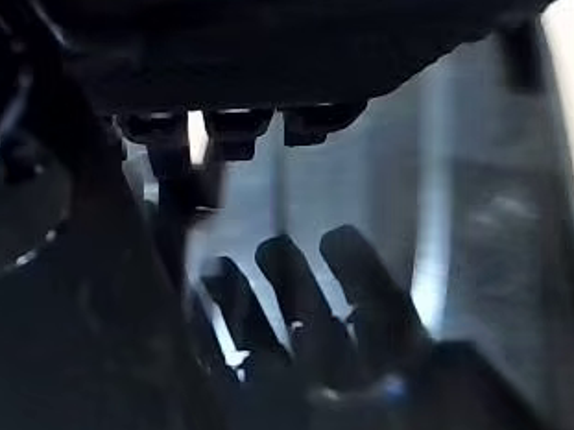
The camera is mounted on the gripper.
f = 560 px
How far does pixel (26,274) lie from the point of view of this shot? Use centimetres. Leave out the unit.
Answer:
5.6
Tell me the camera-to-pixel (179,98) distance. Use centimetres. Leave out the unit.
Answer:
6.9
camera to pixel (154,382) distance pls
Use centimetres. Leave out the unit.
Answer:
6.7
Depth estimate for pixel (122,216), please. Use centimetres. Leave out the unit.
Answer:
6.4
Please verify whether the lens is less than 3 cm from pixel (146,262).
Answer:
no
